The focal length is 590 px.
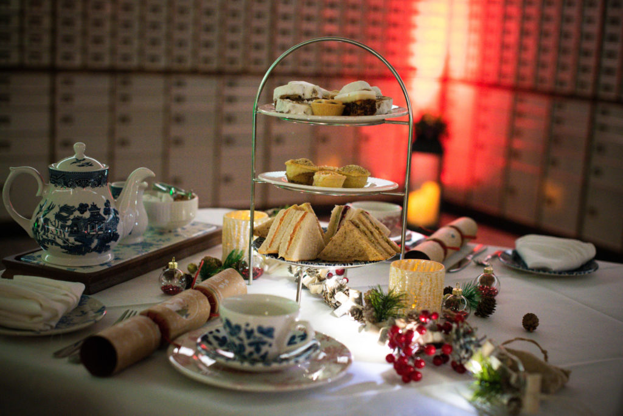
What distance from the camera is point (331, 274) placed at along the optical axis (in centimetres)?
123

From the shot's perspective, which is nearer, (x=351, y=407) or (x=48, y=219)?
(x=351, y=407)

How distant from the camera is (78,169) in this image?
1.16 m

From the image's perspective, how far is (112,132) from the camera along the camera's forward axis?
12.4 ft

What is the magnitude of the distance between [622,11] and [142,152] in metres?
3.13

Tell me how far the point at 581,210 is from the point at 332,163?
70.9 inches

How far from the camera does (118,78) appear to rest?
377 centimetres

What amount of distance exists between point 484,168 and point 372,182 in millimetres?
3606

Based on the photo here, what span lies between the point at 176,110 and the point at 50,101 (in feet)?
2.59

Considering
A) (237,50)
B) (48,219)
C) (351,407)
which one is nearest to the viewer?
(351,407)

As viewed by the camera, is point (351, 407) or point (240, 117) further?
point (240, 117)

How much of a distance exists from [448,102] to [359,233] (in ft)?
13.8

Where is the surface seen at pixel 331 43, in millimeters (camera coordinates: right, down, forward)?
(151, -1256, 4523)

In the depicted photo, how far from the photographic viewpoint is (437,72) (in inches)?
200

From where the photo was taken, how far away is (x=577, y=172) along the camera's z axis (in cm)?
383

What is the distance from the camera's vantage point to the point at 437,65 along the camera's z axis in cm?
507

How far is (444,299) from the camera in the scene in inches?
44.7

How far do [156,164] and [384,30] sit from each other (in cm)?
210

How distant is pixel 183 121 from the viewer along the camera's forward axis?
4043 millimetres

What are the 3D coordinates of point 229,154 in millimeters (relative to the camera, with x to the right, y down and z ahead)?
(-587, -379, 4223)

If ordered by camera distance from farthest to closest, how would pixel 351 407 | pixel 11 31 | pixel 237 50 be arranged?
1. pixel 237 50
2. pixel 11 31
3. pixel 351 407

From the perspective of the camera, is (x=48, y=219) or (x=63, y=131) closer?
(x=48, y=219)

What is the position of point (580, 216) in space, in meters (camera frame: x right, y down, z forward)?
(1.73, 0.05, 3.80)
